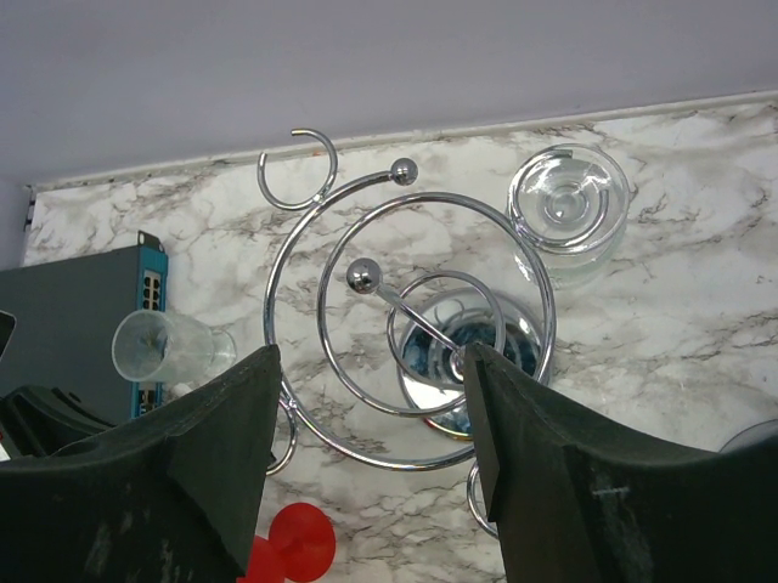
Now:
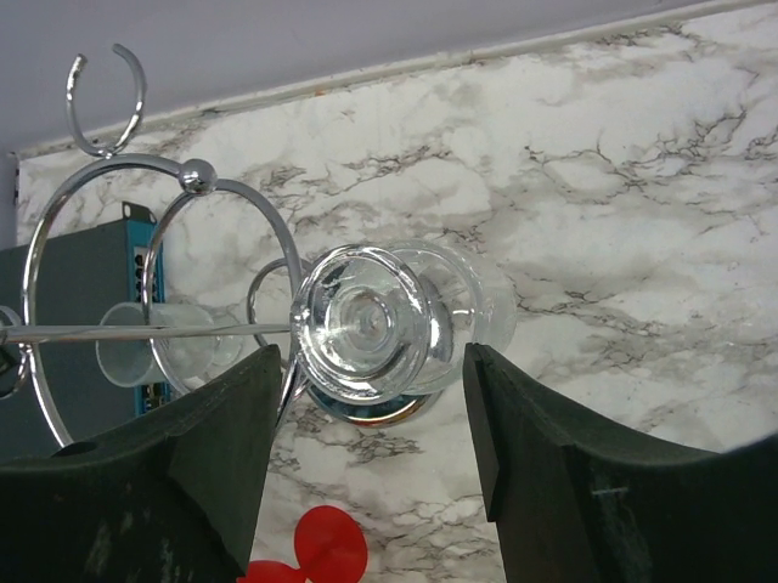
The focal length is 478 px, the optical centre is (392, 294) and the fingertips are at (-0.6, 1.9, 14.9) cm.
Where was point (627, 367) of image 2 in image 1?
[555, 378]
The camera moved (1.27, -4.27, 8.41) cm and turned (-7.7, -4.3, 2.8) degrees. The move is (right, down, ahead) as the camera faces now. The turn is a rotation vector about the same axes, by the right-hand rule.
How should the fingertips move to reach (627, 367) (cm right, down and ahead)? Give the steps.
In image 1: (555, 378)
Lens distortion: small
Corrected for the turn = (555, 378) rotated by (7.7, 4.3, -2.8) degrees = (596, 305)
Shift in y = 305 - 367 = -62 px
Pixels from centre = 305 - 294 = 11 px
Depth = (focal length * move down - pixels from centre * move ahead) / shift = (478 * (-4.27) - 11 * 8.41) / (-62) = (-2041.06 - 92.51) / (-62) = -2133.57 / (-62) = 34.4 cm
Right of the camera: about 17.1 cm
Down from the camera: about 5.3 cm
Offset = (right, down, depth) - fingertips = (17.1, 5.3, 34.4) - (-0.6, 1.9, 14.9) = (17.7, 3.4, 19.5) cm
Would closing now pinch that exact spot? no
